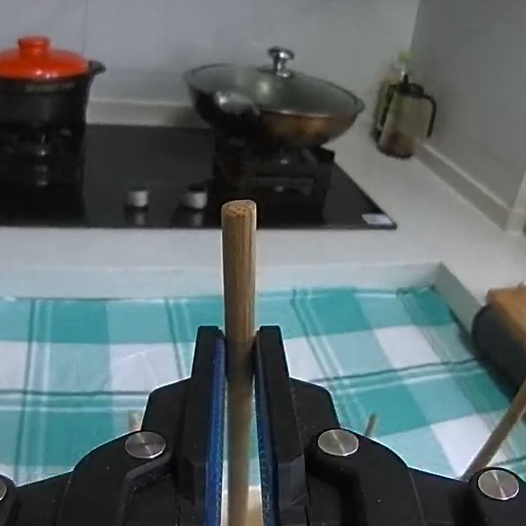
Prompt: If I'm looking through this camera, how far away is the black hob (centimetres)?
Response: 92.7

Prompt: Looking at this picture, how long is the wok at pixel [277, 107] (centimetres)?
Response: 30.1

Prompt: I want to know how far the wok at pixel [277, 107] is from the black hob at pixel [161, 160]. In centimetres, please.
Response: 25.6

